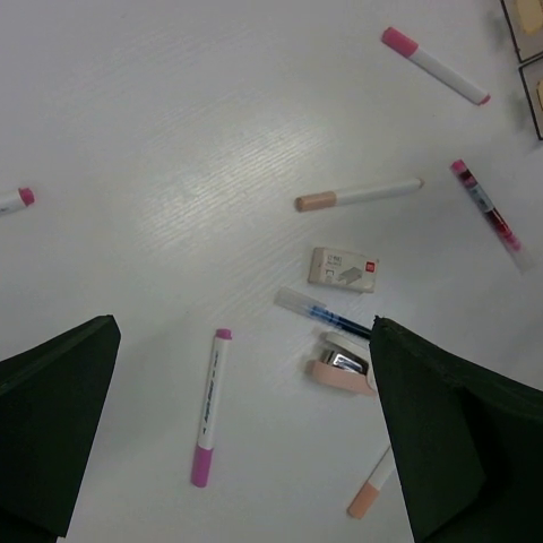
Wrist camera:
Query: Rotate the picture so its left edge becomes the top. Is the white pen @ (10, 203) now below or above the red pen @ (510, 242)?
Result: Above
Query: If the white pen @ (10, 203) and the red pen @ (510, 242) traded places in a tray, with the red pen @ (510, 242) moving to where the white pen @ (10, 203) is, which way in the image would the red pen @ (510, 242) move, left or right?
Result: Left
